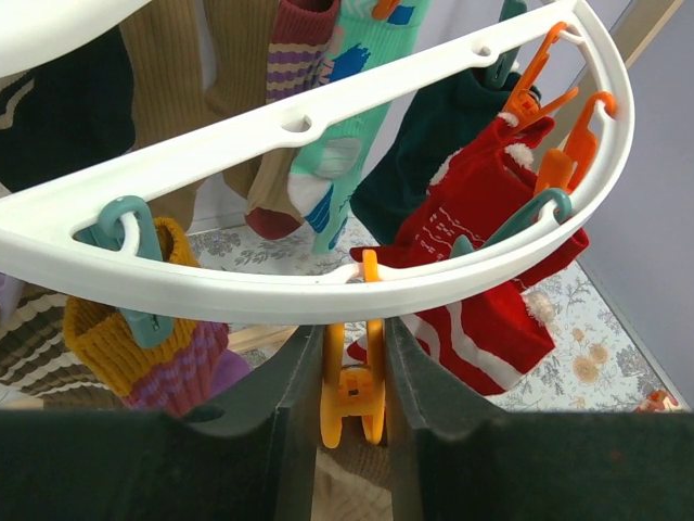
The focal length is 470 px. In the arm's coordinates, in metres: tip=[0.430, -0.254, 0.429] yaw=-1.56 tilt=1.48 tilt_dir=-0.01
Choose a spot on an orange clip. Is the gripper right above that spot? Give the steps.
Orange clip: pixel (354, 396)
Going straight down, the gripper lands at: (355, 324)
Gap right in the picture ≈ -0.001 m
Gap up in the picture ≈ -0.024 m
Picture right, in the arm's axes = (cos(yaw), sin(yaw)) = (cos(-1.56), sin(-1.56)) = (0.011, -1.000)
Picture up, in the arm's axes = (-sin(yaw), cos(yaw)) = (1.000, 0.011)
Move = gap right × picture right + gap up × picture up = -0.001 × (0.011, -1.000) + (-0.024) × (1.000, 0.011) = (-0.024, 0.001) m
Goal = tip + move = (0.430, -0.254) + (-0.024, 0.001) = (0.406, -0.253) m
Distance to move = √((-0.024)² + 0.001²) = 0.024 m
Lined up (within 0.02 m)? 0.024 ≥ 0.02, so no
